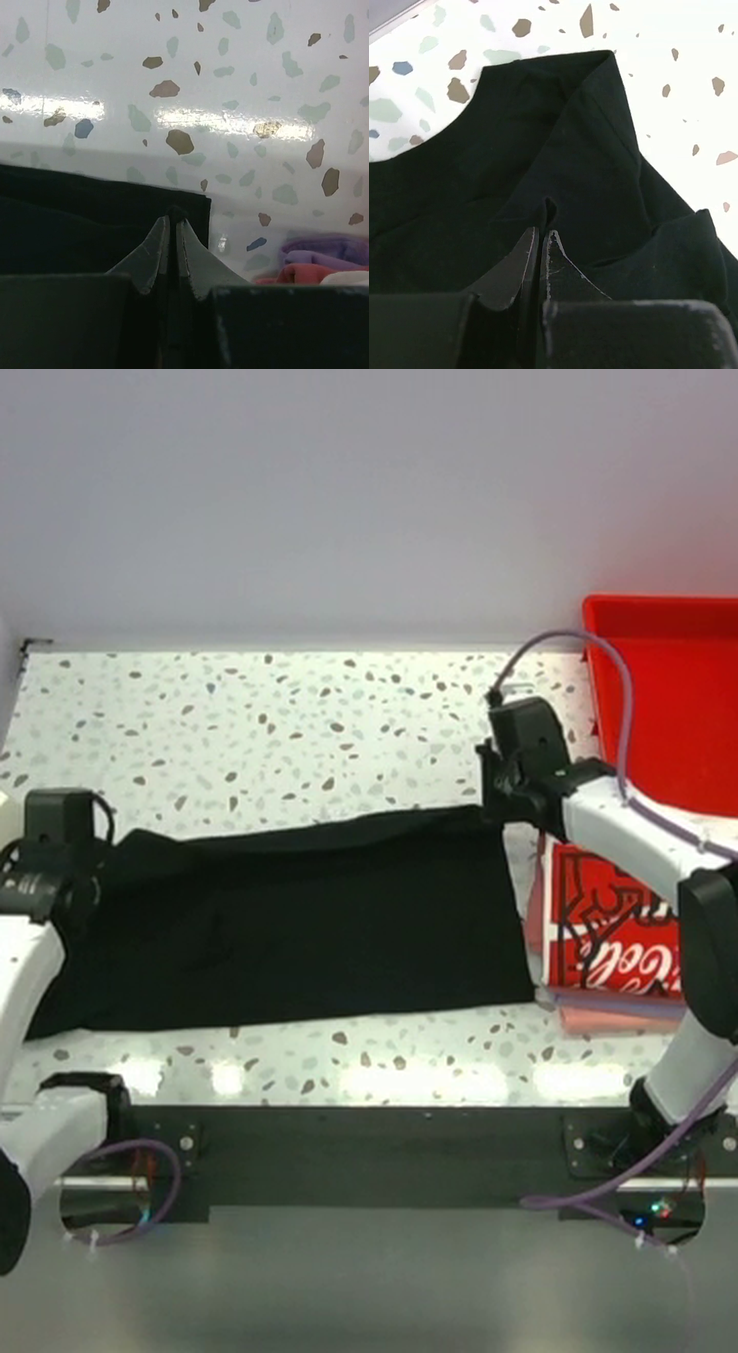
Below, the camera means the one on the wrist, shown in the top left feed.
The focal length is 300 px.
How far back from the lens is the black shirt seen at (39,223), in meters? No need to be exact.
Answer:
0.22 m
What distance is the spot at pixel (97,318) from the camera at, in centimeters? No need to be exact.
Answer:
3 cm
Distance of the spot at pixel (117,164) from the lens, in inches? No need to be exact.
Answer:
9 in
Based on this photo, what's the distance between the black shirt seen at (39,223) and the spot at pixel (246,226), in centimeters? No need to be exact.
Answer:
15 cm
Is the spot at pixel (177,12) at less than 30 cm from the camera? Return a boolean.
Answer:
True
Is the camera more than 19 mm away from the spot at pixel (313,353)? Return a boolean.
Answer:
True
